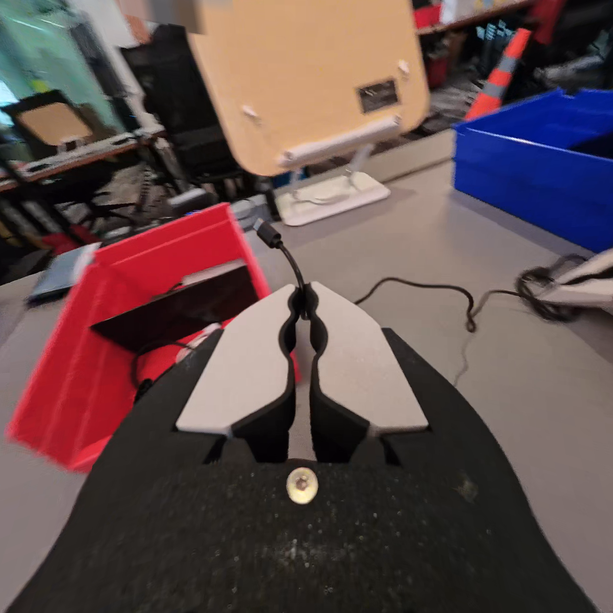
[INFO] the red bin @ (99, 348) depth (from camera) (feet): 1.0
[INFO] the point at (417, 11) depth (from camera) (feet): 6.8
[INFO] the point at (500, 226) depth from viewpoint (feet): 1.3
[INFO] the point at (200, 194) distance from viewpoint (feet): 1.7
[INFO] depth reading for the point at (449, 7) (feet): 6.2
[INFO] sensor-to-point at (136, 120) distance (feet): 10.6
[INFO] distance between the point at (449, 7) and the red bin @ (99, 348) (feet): 10.0
